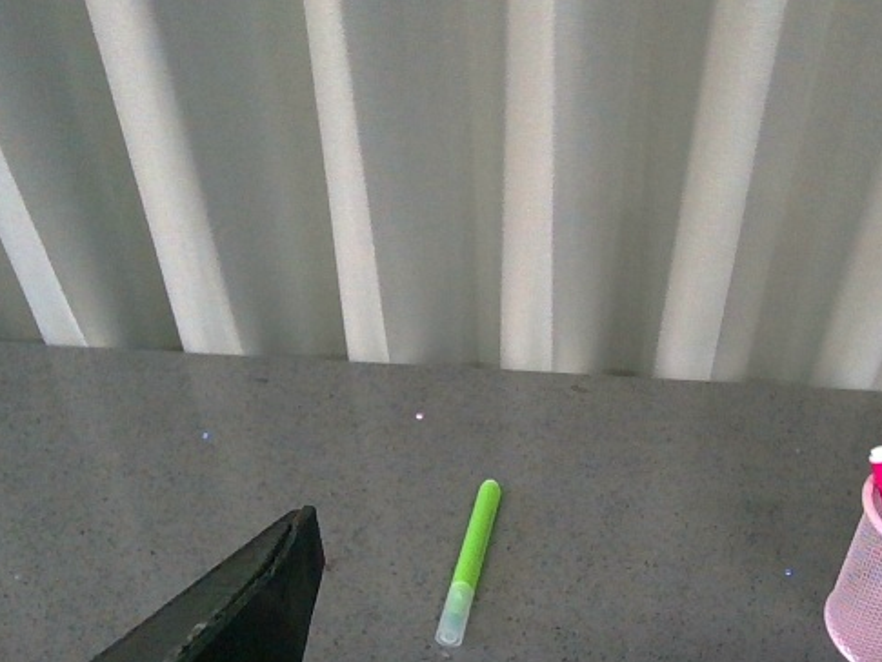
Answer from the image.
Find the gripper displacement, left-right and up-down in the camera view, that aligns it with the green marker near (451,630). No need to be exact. The move is 0.06 m left and 0.26 m down.
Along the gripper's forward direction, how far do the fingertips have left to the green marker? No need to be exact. About 0.21 m.
